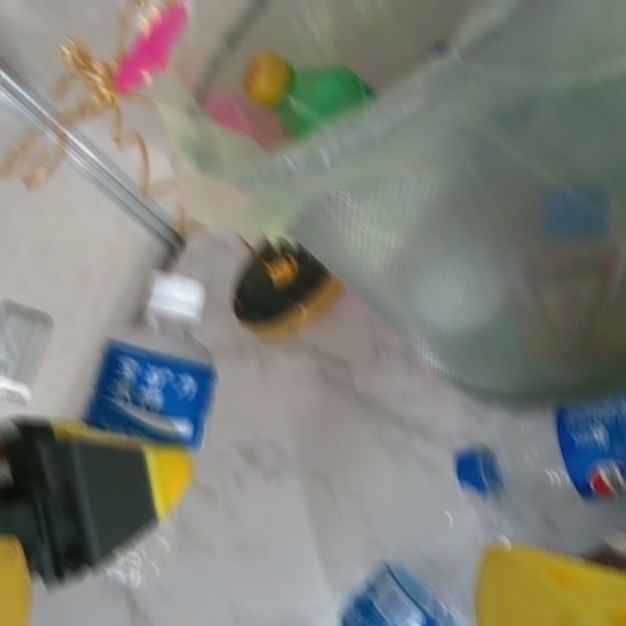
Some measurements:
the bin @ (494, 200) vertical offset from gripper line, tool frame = Up: 1.9 centimetres.
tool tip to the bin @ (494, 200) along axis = 19.6 centimetres.
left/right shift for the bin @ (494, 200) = Right: 10.5 centimetres.
